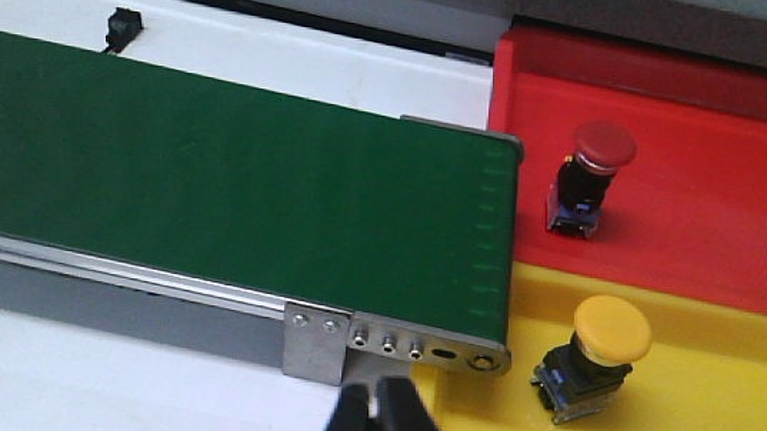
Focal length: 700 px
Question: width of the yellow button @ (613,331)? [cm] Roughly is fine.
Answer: Looks like 4 centimetres.

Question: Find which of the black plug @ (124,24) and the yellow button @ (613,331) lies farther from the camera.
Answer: the black plug

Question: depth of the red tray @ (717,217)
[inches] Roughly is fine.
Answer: Somewhere near 20 inches.

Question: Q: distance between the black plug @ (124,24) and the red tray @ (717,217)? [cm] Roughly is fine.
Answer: The distance is about 47 centimetres.

